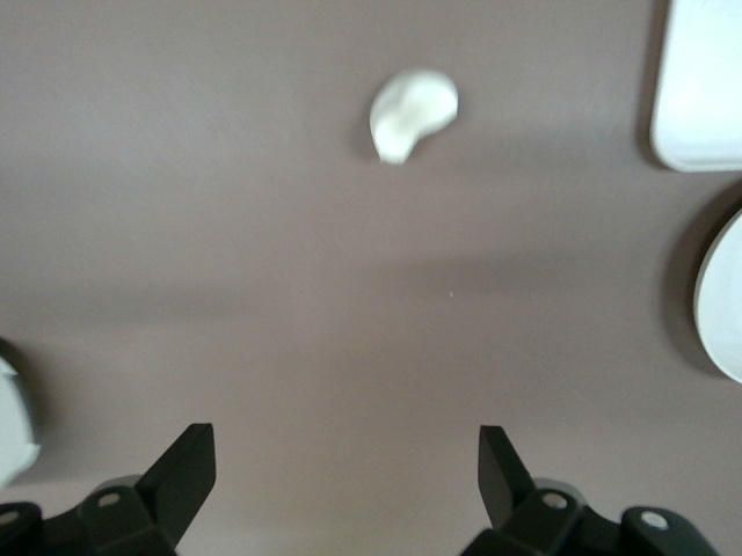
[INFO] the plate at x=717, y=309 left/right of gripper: right
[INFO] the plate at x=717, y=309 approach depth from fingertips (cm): 23
